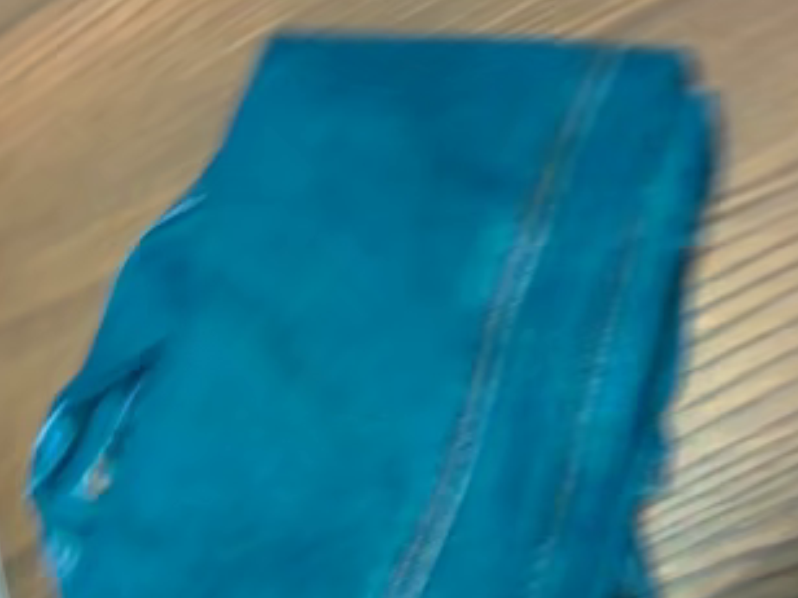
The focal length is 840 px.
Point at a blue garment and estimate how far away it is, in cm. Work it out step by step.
Location: (351, 446)
Edges: (58, 404), (652, 479)
Span in the image = sqrt((652 - 58)^2 + (479 - 404)^2) = 599 px
True span ≈ 22.9 cm
Distance from the camera = focal length * true span / span in the image = 840 * 22.9 / 599 = 32.1 cm
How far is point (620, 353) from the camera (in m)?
0.268
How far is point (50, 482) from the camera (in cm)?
33.7
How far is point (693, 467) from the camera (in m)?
0.311
